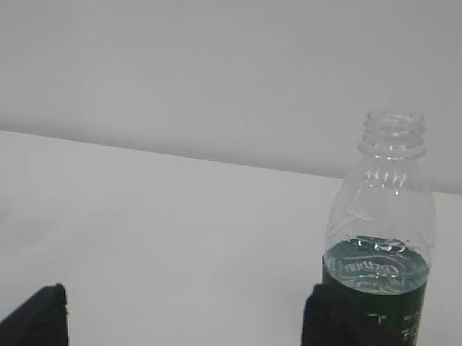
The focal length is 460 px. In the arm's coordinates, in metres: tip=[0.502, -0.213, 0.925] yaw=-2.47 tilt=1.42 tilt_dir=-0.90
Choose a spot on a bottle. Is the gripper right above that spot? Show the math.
Bottle: pixel (381, 250)
Going straight down, the gripper lands: below the image
Offset right in the image: about 0.109 m
Offset up in the image: about 0.104 m
Image right, in the arm's axes = (cos(yaw), sin(yaw)) = (cos(-2.47), sin(-2.47)) = (-0.783, -0.622)
Image up, in the arm's axes = (-sin(yaw), cos(yaw)) = (0.622, -0.783)
Move = offset right * image right + offset up * image up = 0.109 * (-0.783, -0.622) + 0.104 * (0.622, -0.783) = (-0.021, -0.149) m
Goal = tip + move = (0.502, -0.213) + (-0.021, -0.149) = (0.481, -0.362) m
Distance to move = sqrt((-0.021)^2 + (-0.149)^2) = 0.150 m
Lined up (within 0.02 m)? 0.150 >= 0.02, so no
